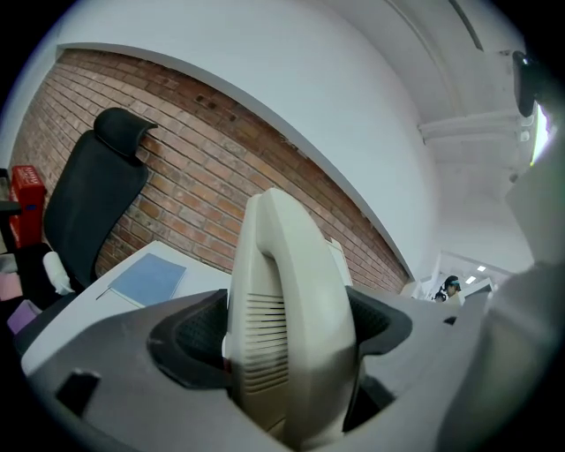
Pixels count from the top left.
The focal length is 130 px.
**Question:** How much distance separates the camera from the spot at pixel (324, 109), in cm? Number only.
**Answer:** 49.0

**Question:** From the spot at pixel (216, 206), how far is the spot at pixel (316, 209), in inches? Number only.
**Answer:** 20.5

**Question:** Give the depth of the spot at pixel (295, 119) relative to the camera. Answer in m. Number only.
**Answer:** 0.458

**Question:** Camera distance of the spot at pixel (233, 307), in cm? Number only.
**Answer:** 7.3

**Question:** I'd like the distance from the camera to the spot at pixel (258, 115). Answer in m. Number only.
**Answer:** 0.484

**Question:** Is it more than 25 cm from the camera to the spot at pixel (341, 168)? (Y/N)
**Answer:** Y

